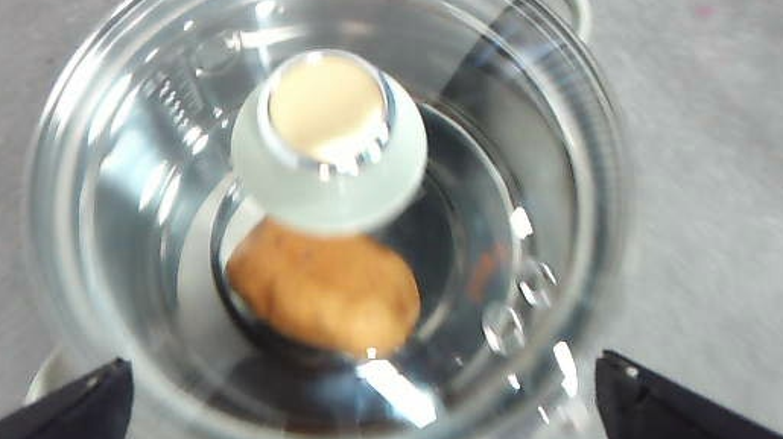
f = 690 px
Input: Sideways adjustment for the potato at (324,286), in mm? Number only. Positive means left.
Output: 19
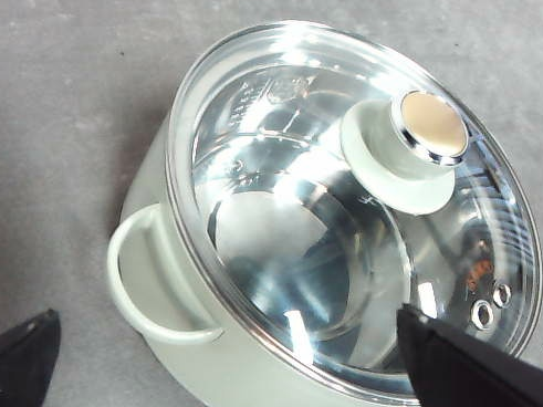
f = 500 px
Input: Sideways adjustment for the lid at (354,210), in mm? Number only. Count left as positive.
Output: -103
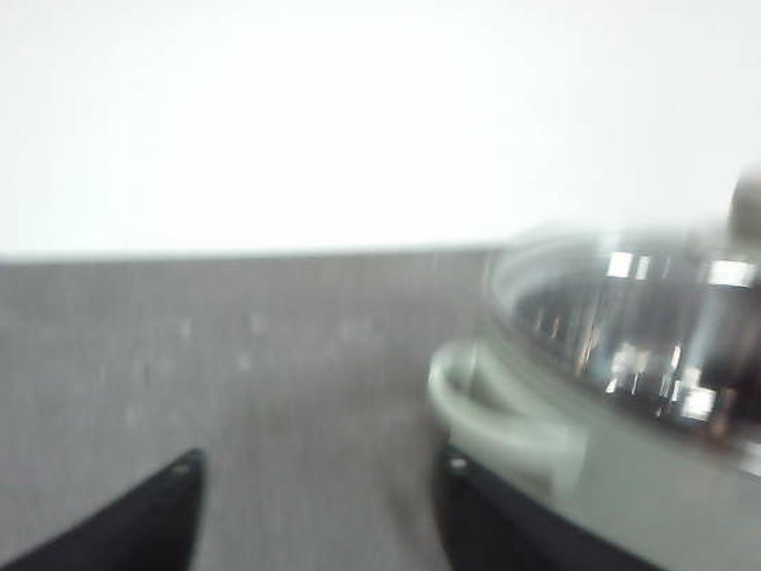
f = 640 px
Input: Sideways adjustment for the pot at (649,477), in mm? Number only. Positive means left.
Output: -110
